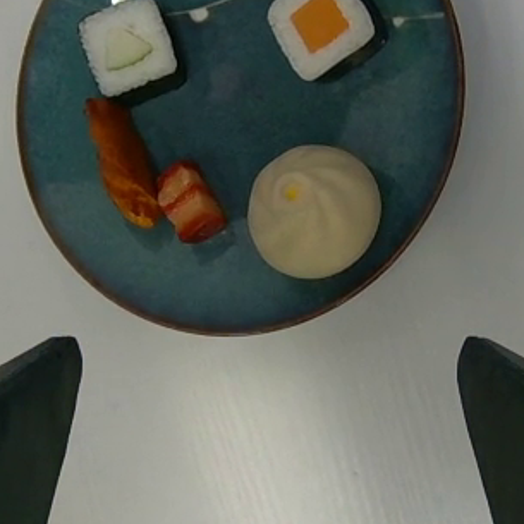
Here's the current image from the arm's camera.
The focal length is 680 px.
Operator: What's the depth to the food located at (315, 207)?
Robot: 0.27 m
Operator: Am I right that the food located at (315, 207) is wider than 0.02 m?
Robot: yes
Operator: The food located at (315, 207) is how far from the dark teal plate located at (243, 109)?
Robot: 0.08 m
